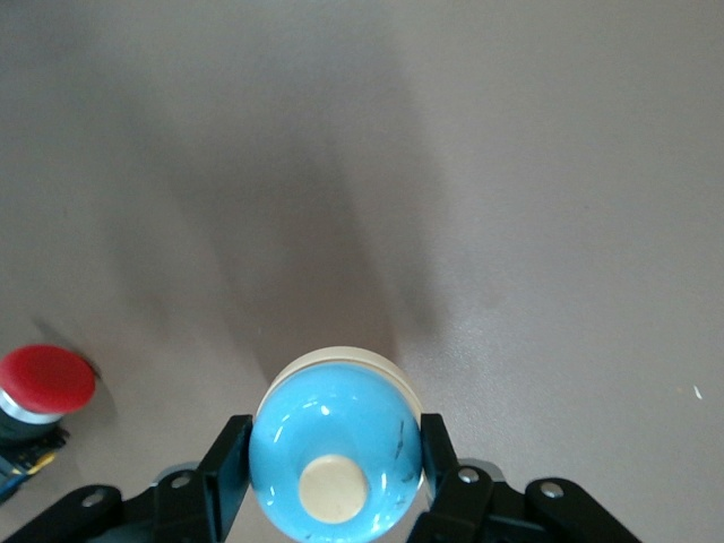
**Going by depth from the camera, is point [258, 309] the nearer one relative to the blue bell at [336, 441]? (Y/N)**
N

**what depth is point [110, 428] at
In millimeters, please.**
The distance from the camera to point [110, 428] is 216 mm.

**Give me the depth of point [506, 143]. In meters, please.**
The camera is separated from point [506, 143] by 0.197 m.

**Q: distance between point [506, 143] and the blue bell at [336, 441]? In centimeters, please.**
As the crow flies, point [506, 143] to the blue bell at [336, 441] is 14.8 cm.

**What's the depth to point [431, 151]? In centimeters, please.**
From where the picture was taken, point [431, 151] is about 19.9 cm away.

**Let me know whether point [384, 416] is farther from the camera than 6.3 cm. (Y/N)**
Y

